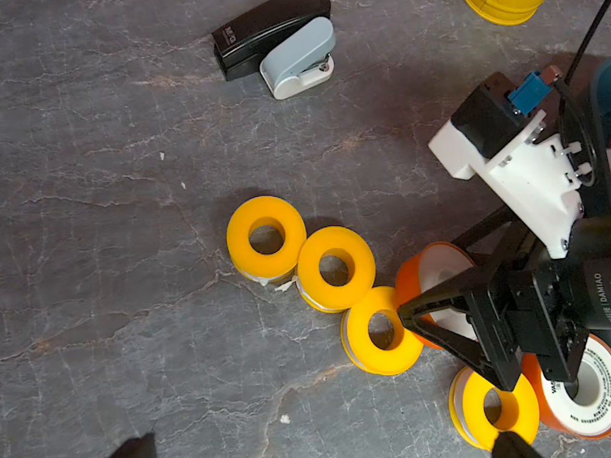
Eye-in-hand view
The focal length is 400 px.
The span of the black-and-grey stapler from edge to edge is 9.6 cm.
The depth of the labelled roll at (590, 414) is 29.5 cm.
